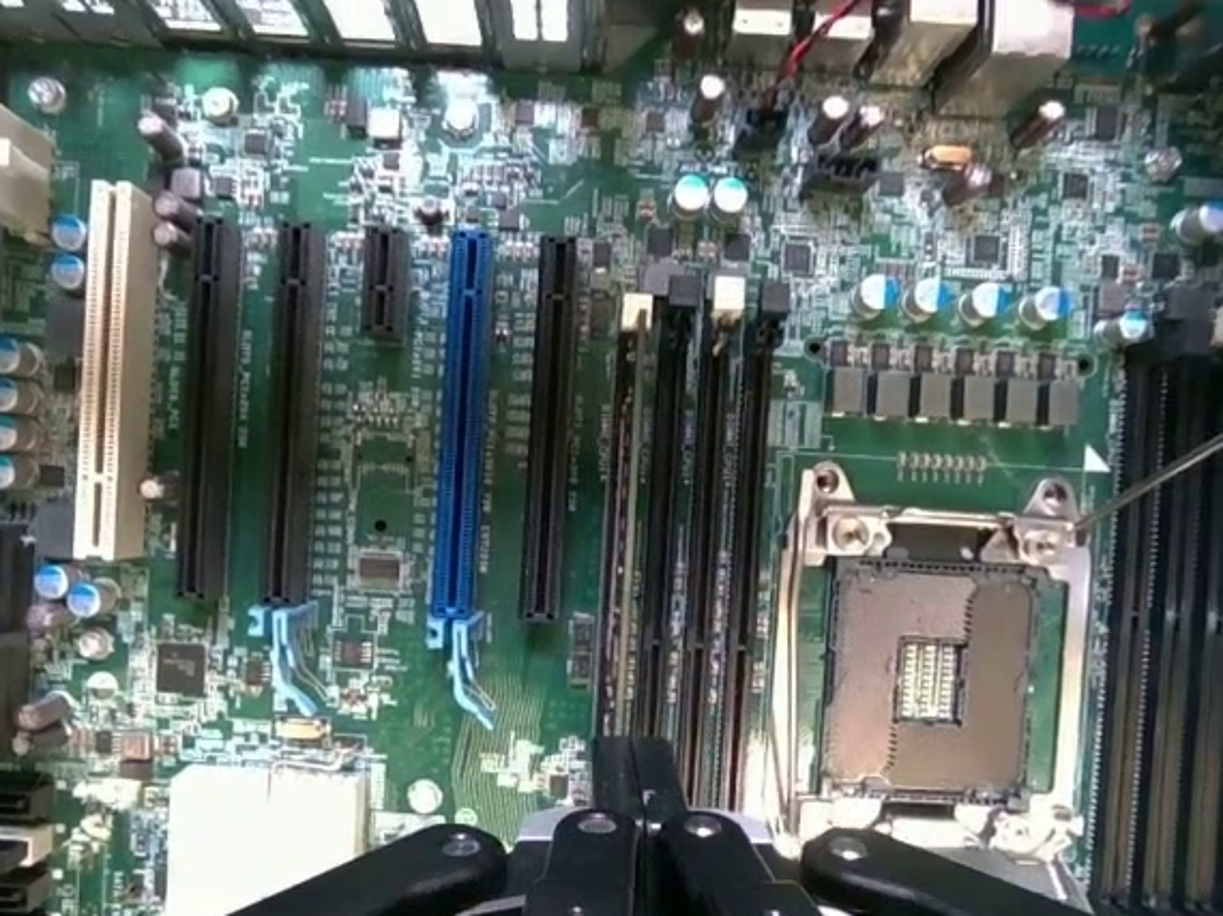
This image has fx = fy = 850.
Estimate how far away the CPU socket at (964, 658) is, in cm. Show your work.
Real size: about 7.6 cm
Edge pixels: (777, 647), (1083, 665)
Apparent size = sqrt((1083 - 777)^2 + (665 - 647)^2) = 307 px
Distance = focal length * real size / apparent size = 850 * 7.6 / 307 = 21.0 cm
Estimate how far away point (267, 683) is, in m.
0.206
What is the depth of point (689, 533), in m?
0.204
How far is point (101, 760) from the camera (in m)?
0.206
